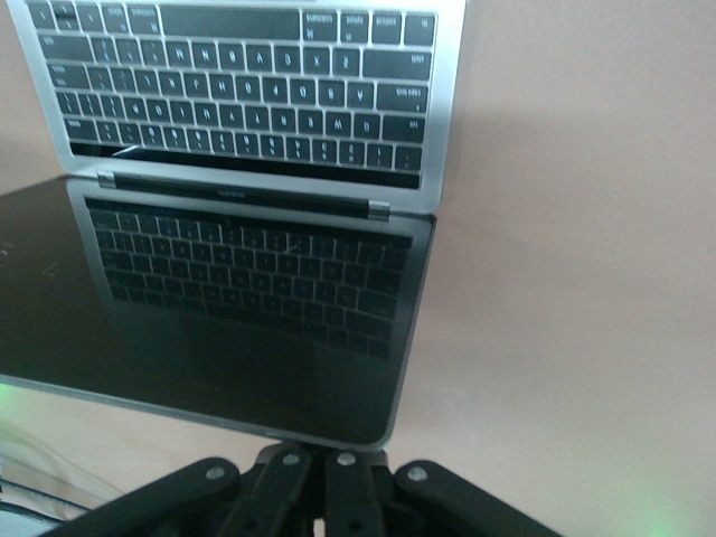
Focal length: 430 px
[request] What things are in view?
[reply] An open laptop, a pale surface, a black gripper and some cables are in view.
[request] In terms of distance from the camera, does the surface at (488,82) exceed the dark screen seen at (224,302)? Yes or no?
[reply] yes
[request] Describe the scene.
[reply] An open silver laptop with black keys appears upside down on a pale, pinkish-beige surface, its dark screen reflecting the keyboard. A black gripper reaches in from the bottom edge, and a few cables show at the lower left. Faint green light tints the surface at the left edge and the lower right.
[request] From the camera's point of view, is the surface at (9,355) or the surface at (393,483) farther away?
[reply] the surface at (9,355)
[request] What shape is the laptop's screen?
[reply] Rectangular with rounded corners
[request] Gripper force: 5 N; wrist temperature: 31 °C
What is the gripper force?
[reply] The gripper force is 5 N.
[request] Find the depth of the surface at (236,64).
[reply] 0.276 metres
